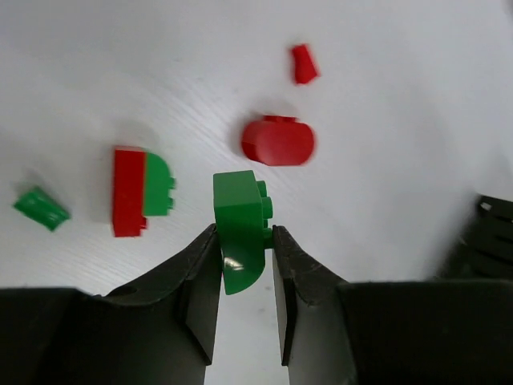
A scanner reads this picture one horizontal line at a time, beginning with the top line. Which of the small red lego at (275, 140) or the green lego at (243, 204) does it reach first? the small red lego
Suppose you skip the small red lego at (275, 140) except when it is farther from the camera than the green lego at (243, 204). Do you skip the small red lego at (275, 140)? no
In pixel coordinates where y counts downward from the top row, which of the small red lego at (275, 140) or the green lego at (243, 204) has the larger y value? the green lego
